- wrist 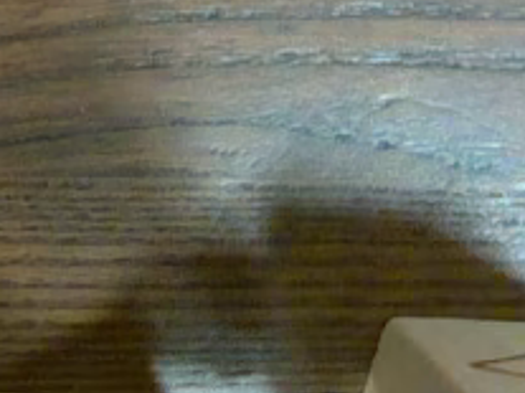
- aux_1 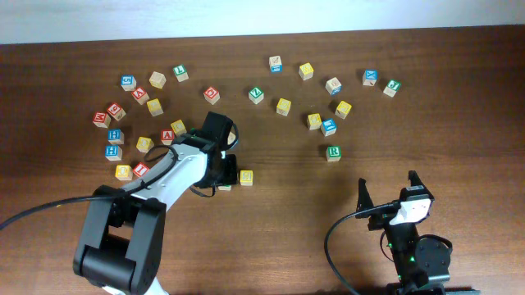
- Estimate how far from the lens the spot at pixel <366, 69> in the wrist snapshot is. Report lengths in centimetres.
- 10.0 cm
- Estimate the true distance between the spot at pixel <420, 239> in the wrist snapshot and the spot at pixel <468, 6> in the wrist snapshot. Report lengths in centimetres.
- 2.9 cm
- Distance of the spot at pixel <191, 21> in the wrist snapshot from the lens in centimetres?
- 9.0 cm
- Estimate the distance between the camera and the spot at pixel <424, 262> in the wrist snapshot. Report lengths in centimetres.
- 11.3 cm
